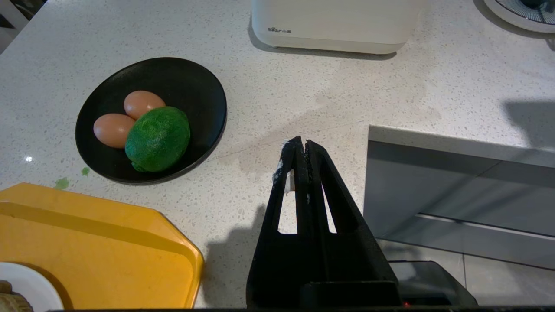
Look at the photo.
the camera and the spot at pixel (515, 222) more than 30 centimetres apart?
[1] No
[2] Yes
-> [2]
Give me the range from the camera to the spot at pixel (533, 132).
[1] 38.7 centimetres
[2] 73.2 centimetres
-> [1]
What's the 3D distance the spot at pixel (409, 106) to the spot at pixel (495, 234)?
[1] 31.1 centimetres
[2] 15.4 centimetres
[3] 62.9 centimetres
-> [3]
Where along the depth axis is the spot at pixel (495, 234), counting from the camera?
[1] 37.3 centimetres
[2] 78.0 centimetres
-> [2]
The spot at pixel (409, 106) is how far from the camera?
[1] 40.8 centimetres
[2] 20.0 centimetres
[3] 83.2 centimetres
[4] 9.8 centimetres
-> [1]
